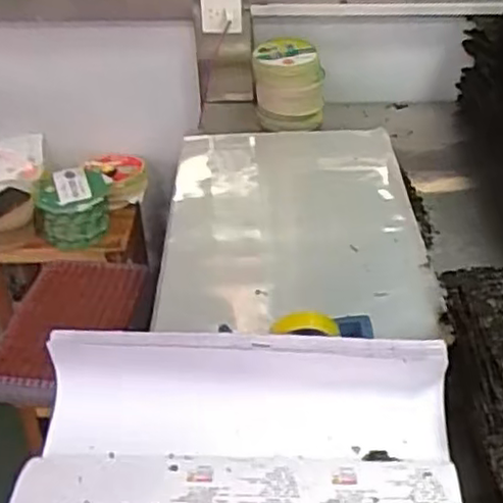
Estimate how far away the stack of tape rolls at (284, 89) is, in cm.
154.3
